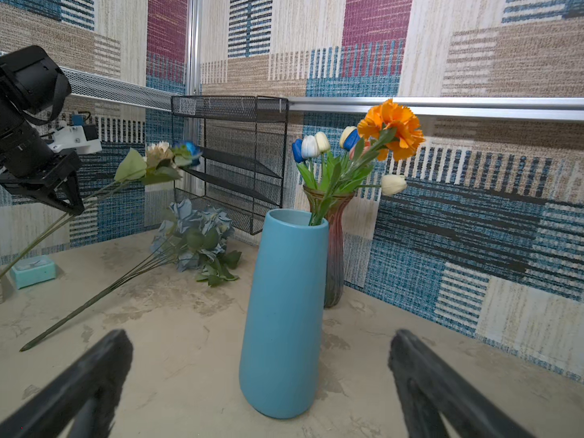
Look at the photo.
So in this shot, is the orange flower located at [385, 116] right or left of the blue vase?
Right
Is the blue vase skinnier than 3.6 cm? (yes/no)
No
To place the blue vase at the orange flower, would a person move it down or up in the picture?
Up
